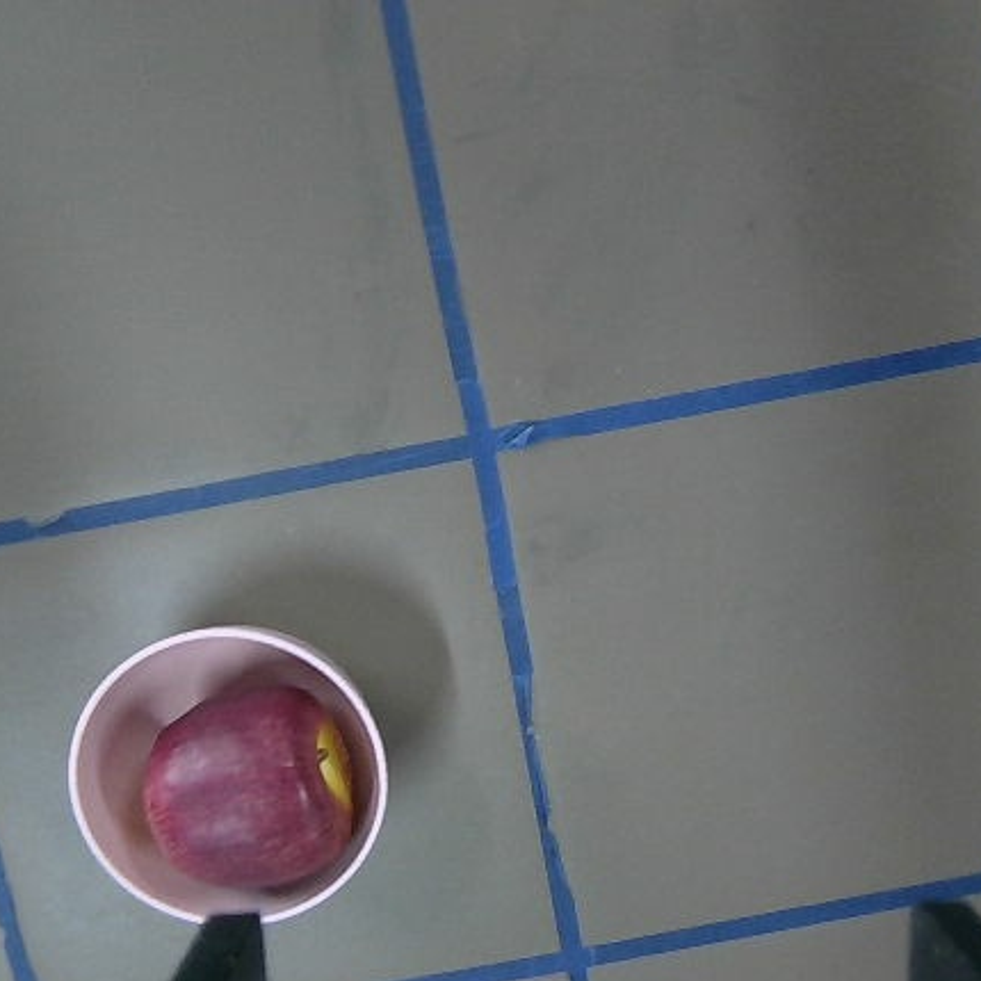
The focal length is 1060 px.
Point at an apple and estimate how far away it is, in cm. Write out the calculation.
Location: (247, 781)
Opposite edges: (143, 795), (353, 782)
Span in pixels = sqrt((353 - 143)**2 + (795 - 782)**2) = 210 px
True span ~ 7.7 cm
Distance = focal length * true span / span in pixels = 1060 * 7.7 / 210 = 38.9 cm
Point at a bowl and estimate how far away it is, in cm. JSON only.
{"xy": [206, 662], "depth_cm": 43.6}
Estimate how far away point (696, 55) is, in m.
0.408
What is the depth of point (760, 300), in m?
0.426
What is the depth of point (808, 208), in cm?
42.0
